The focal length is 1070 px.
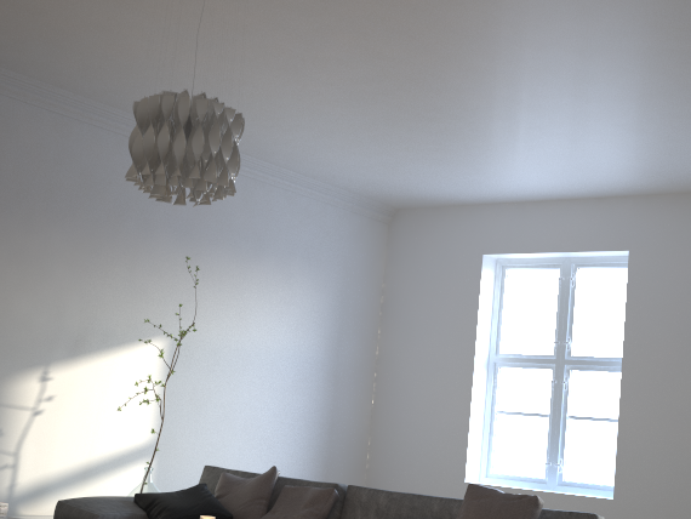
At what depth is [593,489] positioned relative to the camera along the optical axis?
24.3ft

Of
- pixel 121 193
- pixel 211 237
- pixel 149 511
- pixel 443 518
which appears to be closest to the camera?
pixel 443 518

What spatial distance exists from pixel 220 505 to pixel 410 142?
96.0 inches

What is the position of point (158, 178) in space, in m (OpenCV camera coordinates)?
(-0.58, -0.25, 3.43)

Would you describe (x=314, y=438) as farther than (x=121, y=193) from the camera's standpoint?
Yes

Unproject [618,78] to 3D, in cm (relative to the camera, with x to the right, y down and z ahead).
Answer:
(130, -86, 504)

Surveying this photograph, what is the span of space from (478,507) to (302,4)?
94.3 inches

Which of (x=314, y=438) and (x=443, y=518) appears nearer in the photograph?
(x=443, y=518)

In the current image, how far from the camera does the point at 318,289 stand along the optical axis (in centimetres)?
805

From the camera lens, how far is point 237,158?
3513mm

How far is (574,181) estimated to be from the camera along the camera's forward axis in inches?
281

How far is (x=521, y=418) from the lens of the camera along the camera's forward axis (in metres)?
7.92

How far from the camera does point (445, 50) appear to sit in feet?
16.2

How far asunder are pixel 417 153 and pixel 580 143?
1.11 meters

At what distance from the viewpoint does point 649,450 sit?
275 inches

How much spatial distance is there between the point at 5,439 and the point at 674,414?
4.11m

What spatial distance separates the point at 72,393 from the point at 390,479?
2.85 meters

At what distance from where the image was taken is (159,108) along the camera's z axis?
137 inches

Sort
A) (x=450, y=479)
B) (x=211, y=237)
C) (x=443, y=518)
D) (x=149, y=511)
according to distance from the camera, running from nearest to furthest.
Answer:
(x=443, y=518)
(x=149, y=511)
(x=211, y=237)
(x=450, y=479)

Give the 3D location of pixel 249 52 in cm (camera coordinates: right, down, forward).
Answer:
(-46, -99, 529)

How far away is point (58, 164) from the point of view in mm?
6360

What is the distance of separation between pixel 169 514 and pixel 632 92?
10.3 feet

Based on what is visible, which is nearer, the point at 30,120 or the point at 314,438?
the point at 30,120
